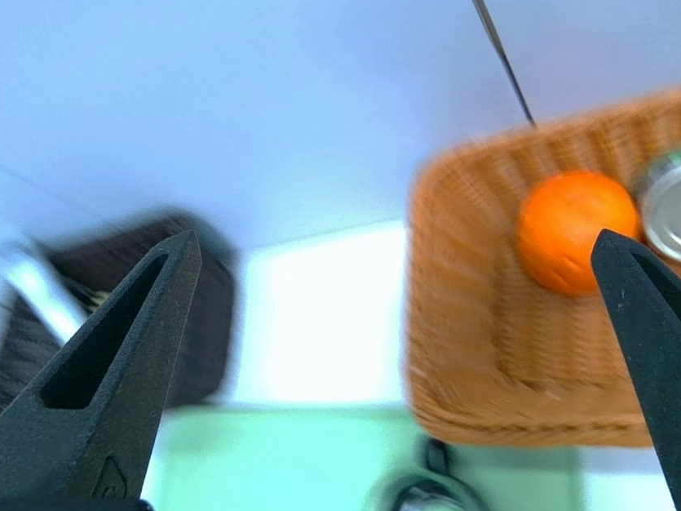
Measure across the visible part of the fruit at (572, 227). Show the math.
True size: about 7.5 cm
Edge pixels: (533, 279), (610, 179)
Size in the image = sqrt((610 - 533)^2 + (279 - 179)^2) = 126 px
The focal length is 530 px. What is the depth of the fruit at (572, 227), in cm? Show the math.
Distance = focal length * true size / size in the image = 530 * 7.5 / 126 = 31.5 cm
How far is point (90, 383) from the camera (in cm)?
8.4
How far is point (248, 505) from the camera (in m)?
0.41
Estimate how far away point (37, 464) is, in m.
0.06
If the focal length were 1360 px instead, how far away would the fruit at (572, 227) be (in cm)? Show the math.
Distance = focal length * true size / size in the image = 1360 * 7.5 / 126 = 81.0 cm
